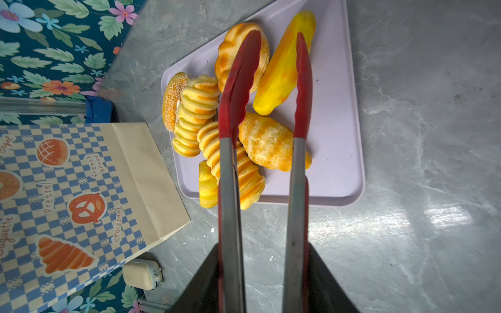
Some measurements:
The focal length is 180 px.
Tell me: which way should the gripper move sideways to avoid the sugar-crusted oval bun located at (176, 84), left or right? Answer: Right.
To widen the gap from the sugar-crusted oval bun, which vertical direction should the gripper move in the picture? Answer: Down.
In the wrist camera image, does the croissant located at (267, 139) need to be moved right or left to be at the sugar-crusted oval bun? Answer: Left.
For the sugar-crusted oval bun to reach the croissant, which vertical direction in the image does it need to move? Answer: Down.
